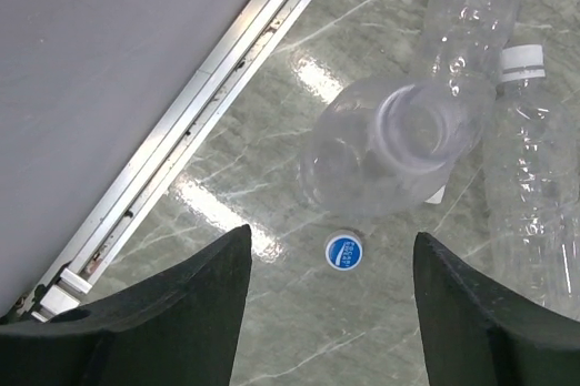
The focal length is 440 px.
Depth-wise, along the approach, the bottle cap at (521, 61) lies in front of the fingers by 18.0 cm.
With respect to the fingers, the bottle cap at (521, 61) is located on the right.
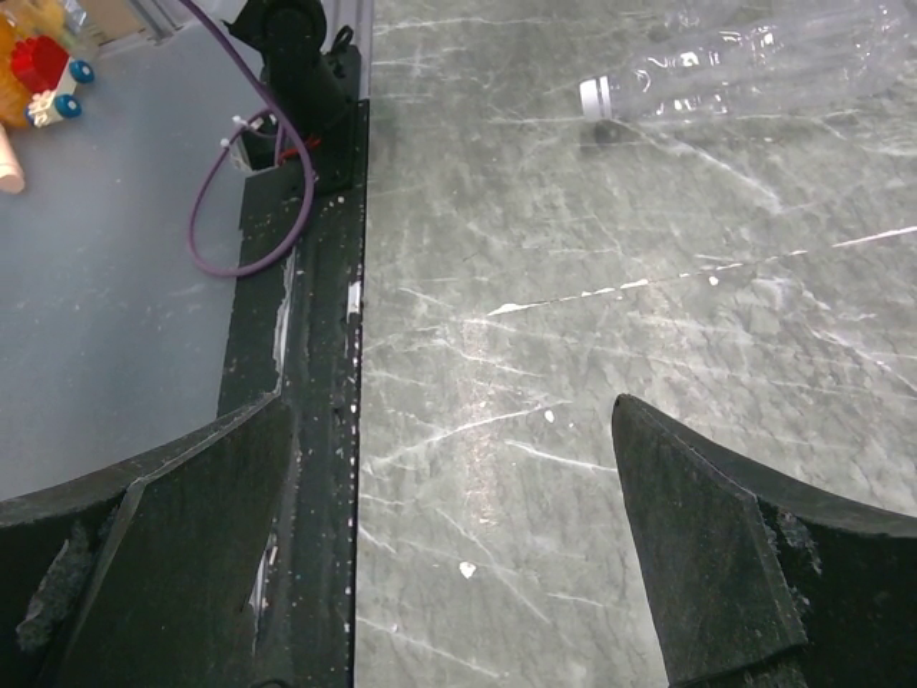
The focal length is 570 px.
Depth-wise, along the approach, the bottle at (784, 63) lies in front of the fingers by 36.7 cm.
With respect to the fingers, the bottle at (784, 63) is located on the right.
